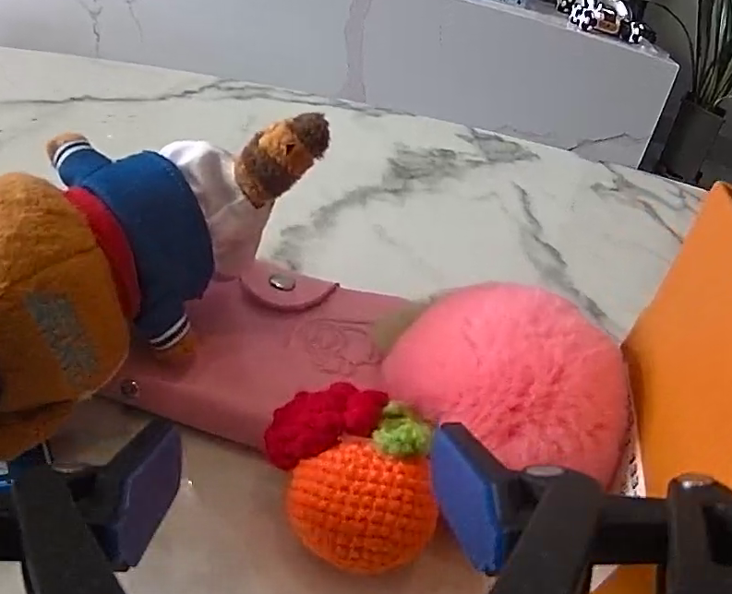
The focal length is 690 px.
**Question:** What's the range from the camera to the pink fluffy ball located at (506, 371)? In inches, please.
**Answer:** It's 7 inches away.

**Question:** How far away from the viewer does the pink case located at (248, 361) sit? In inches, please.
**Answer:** Maybe 9 inches.

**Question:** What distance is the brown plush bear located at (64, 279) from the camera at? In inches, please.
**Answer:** I'd estimate 6 inches.

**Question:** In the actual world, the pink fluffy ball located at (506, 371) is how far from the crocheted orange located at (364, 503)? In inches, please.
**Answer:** ~2 inches

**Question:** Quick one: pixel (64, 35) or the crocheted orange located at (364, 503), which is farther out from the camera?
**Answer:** Pixel (64, 35) is further.

